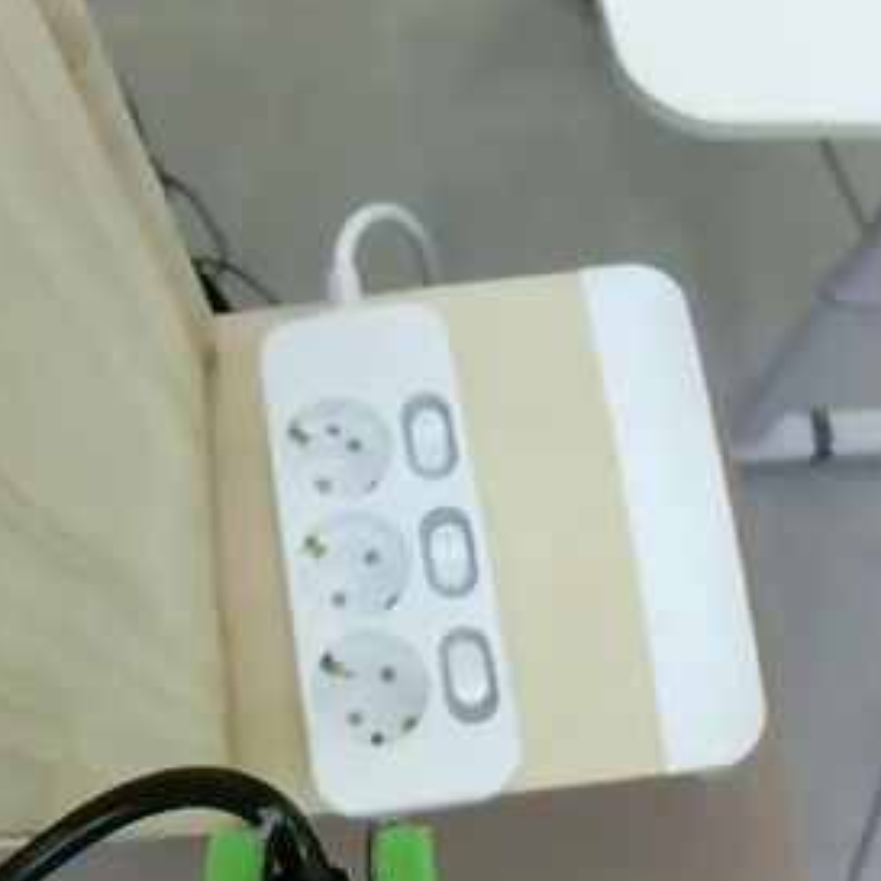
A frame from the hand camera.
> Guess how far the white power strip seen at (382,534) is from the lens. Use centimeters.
I'd say 39.5 centimeters.
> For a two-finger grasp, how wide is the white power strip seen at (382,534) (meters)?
About 0.067 meters.
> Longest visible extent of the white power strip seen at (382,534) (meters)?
Somewhere around 0.176 meters.
